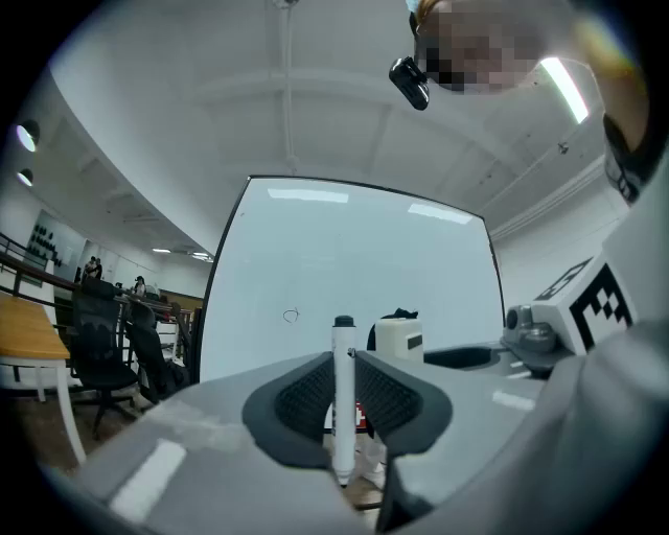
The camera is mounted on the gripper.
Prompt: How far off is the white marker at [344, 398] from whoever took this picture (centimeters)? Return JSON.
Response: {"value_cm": 9.7}

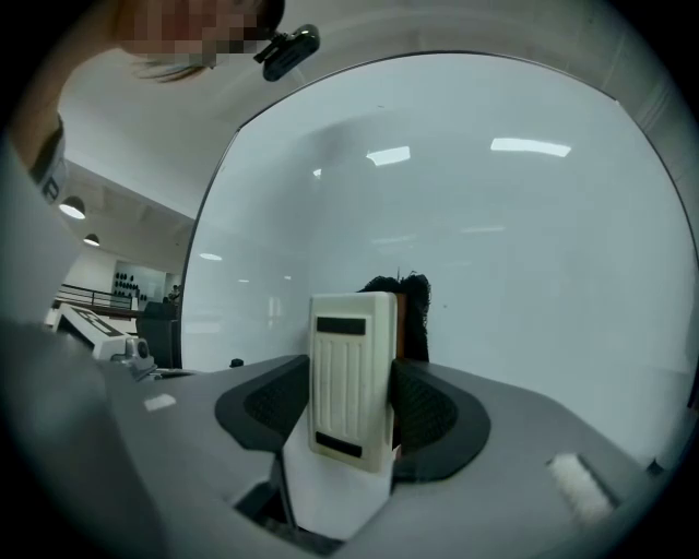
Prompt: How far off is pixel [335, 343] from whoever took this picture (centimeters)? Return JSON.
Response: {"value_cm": 8.6}

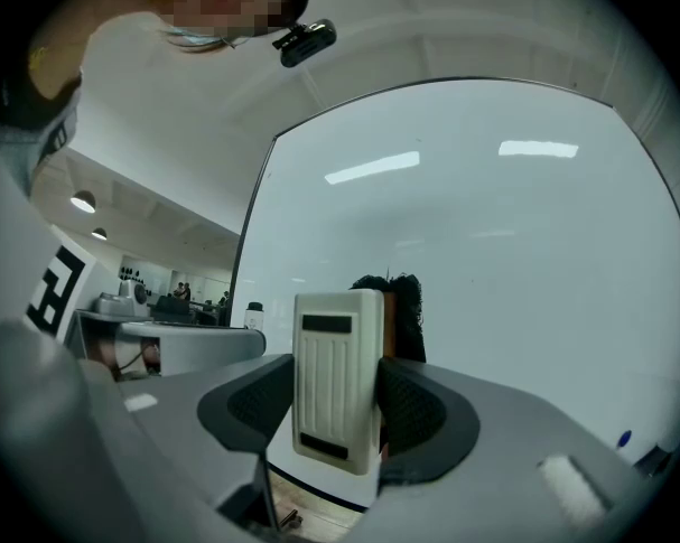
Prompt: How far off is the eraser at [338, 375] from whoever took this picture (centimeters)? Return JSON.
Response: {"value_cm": 7.8}

